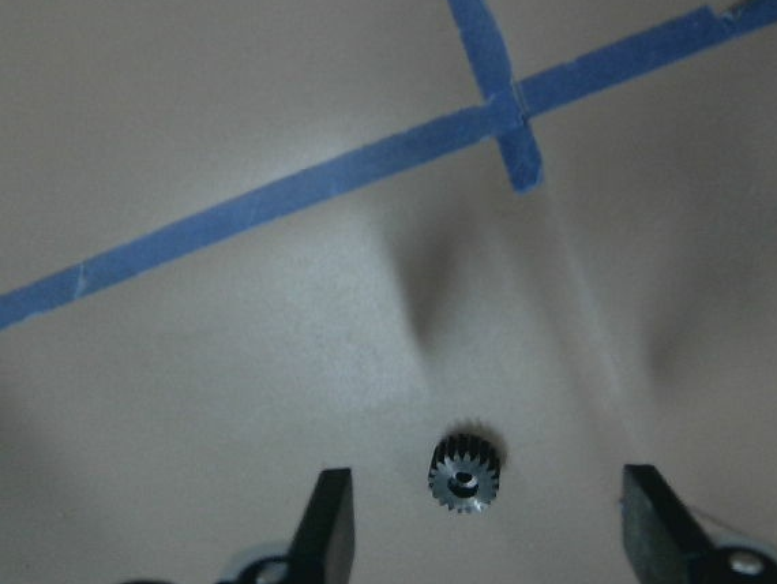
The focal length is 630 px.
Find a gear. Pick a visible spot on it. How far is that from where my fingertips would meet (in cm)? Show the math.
Where the fingertips would meet: at (485, 496), depth ≈ 16.0 cm
Gear: at (465, 465), depth ≈ 19.0 cm
Forward = object depth - fingertip depth = 19.0 - 16.0 = 3.0 cm
Right of the fingertips ≈ -0.4 cm
Down from the fingertips ≈ 0.2 cm
Total distance = √(forward² + right² + down²) = √(3.0² + (-0.4)² + 0.2²) = 3.0 cm
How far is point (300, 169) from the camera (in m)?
0.178
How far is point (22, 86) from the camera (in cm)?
18.0
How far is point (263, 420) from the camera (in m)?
0.204
